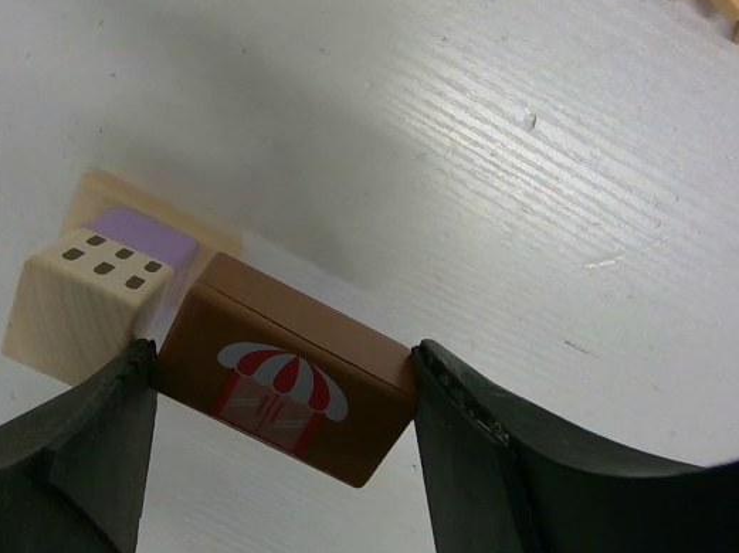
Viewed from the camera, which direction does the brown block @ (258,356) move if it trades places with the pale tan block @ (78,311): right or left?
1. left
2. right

1

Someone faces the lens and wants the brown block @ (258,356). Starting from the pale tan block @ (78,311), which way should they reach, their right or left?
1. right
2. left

2

